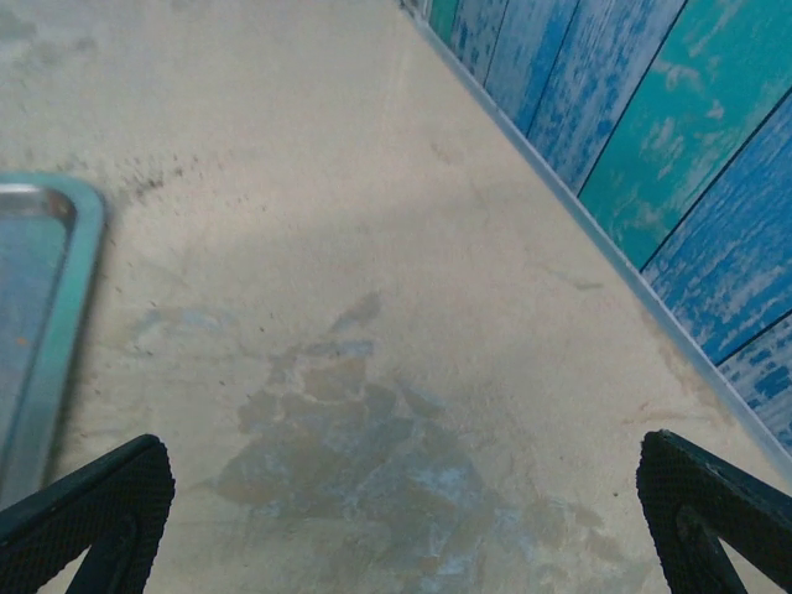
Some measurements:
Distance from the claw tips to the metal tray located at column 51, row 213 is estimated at twenty-five centimetres.
